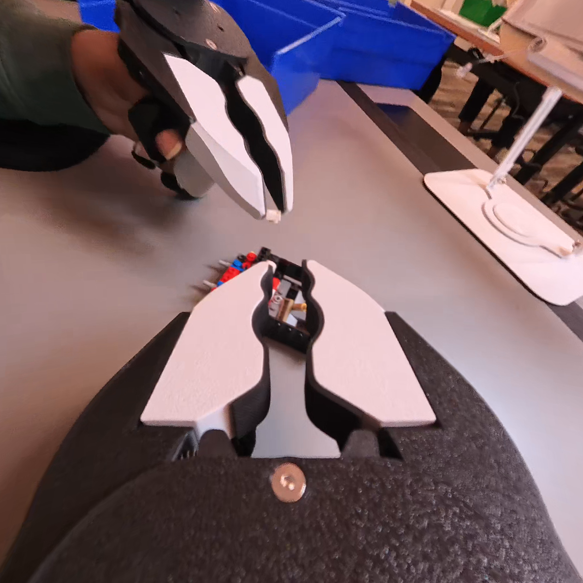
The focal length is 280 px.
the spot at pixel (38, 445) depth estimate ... 14.4cm.
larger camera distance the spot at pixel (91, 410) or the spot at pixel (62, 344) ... The spot at pixel (62, 344).
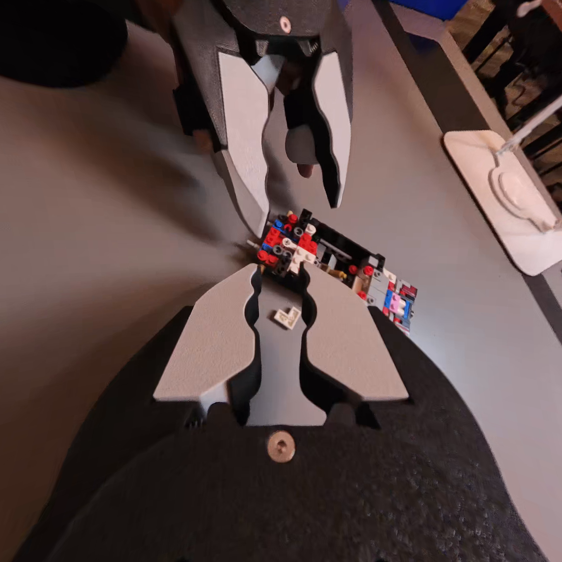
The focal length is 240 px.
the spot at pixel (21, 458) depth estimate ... 11.3cm.
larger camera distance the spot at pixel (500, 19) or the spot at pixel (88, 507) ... The spot at pixel (500, 19).
